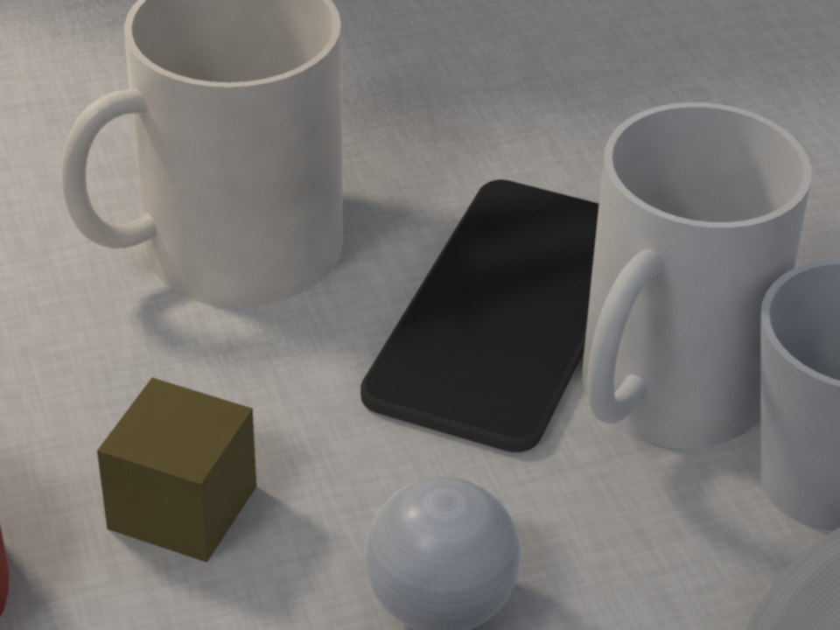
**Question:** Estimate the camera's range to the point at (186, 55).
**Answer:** roughly 83.8 cm

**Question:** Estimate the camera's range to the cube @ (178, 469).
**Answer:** roughly 70.2 cm

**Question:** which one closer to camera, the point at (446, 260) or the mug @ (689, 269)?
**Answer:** the mug @ (689, 269)

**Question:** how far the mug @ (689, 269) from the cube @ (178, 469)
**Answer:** roughly 19.7 cm

